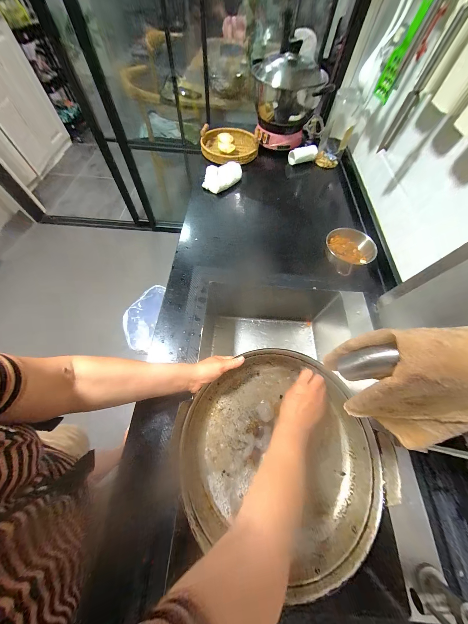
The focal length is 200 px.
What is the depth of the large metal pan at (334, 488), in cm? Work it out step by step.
Endpoints: (285, 348), (286, 605)
Actual size ~ 49.6 cm
Size in the image = sqrt((286 - 285)**2 + (605 - 348)**2) = 257 px
Depth = focal length * actual size / size in the image = 200 * 49.6 / 257 = 38.6 cm
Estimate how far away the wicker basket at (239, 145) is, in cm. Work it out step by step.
Endpoints: (200, 143), (258, 150)
Actual size ~ 23.4 cm
Size in the image = sqrt((258 - 200)**2 + (150 - 143)**2) = 58 px
Depth = focal length * actual size / size in the image = 200 * 23.4 / 58 = 80.7 cm
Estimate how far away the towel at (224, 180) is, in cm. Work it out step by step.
Endpoints: (204, 177), (241, 177)
Actual size ~ 13.5 cm
Size in the image = 241 - 204 = 37 px
Depth = focal length * actual size / size in the image = 200 * 13.5 / 37 = 73.0 cm
